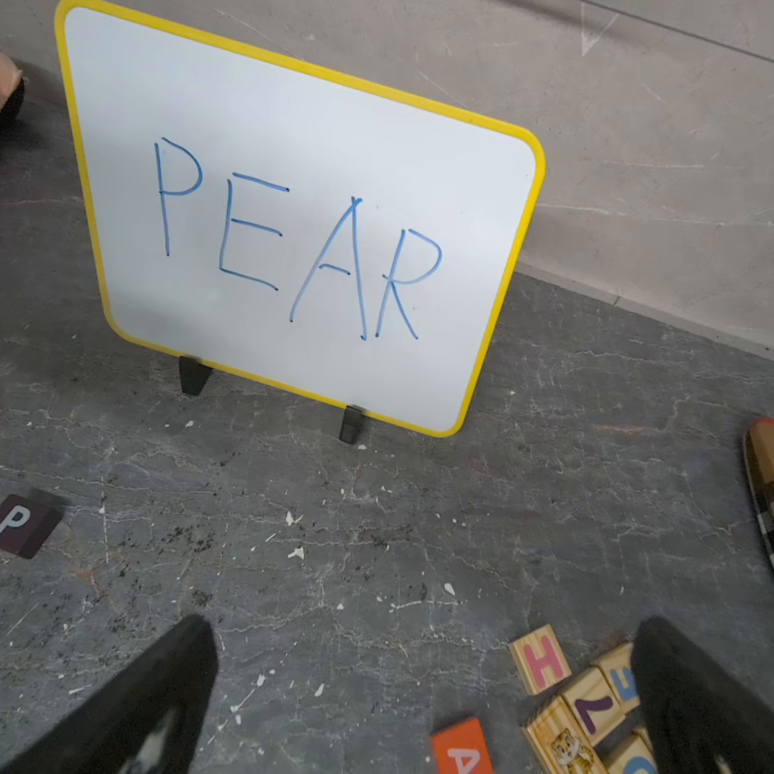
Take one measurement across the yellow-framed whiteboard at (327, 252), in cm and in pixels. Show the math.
True span ≈ 29.9 cm
Endpoints: (81, 178), (502, 306)
Span in pixels = √((502 − 81)² + (306 − 178)²) = 440 px
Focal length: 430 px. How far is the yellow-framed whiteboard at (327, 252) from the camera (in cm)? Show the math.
Distance from the camera = focal length × true span / span in pixels = 430 × 29.9 / 440 = 29.2 cm
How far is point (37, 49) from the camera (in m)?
0.51
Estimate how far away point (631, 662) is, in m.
0.10
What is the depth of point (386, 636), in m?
0.29
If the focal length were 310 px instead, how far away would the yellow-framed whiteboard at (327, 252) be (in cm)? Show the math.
Distance from the camera = focal length × true span / span in pixels = 310 × 29.9 / 440 = 21.1 cm
